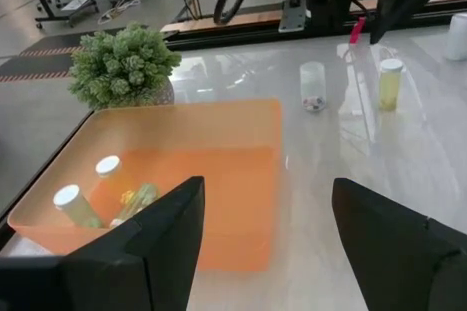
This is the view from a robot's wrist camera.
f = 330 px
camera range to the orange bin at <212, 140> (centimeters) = 42.1
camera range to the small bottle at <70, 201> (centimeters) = 31.7
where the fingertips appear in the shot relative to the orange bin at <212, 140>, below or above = below
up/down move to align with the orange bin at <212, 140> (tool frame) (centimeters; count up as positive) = -9.6
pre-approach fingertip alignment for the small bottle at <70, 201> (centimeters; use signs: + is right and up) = -17.8, -11.5
